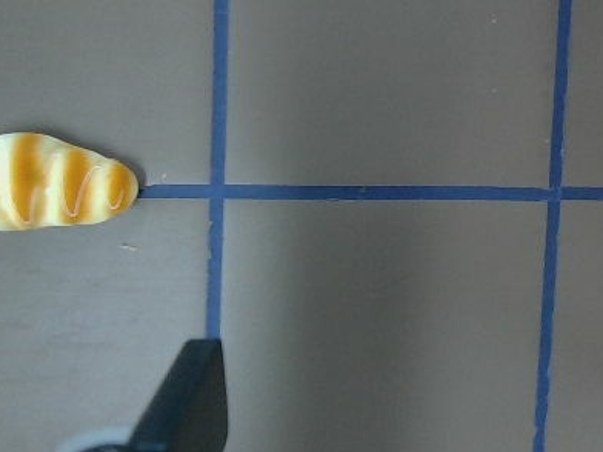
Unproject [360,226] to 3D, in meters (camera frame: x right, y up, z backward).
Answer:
(0.040, -0.001, -0.491)

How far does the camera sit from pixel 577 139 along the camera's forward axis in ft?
1.578

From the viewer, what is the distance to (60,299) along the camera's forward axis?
0.498m

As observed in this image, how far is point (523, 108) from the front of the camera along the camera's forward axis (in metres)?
0.478

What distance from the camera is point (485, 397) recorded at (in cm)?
50.8

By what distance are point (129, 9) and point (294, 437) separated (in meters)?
0.307

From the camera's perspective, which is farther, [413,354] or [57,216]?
[413,354]

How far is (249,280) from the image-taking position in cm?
49.6

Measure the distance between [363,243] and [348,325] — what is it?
5.8 cm

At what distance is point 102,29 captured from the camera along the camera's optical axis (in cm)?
47.3

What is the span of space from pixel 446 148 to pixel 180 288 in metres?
0.202

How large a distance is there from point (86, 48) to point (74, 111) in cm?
4.1

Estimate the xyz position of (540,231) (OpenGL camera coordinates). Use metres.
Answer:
(0.167, -0.004, -0.491)

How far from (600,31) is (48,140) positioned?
0.370 m

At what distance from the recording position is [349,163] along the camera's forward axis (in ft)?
1.591

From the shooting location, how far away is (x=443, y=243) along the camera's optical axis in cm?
49.2

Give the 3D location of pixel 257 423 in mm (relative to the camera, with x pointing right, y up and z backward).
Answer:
(-29, -135, -510)

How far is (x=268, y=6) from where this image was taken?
47.0 cm

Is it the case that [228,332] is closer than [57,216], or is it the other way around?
[57,216]

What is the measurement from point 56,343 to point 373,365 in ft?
0.693
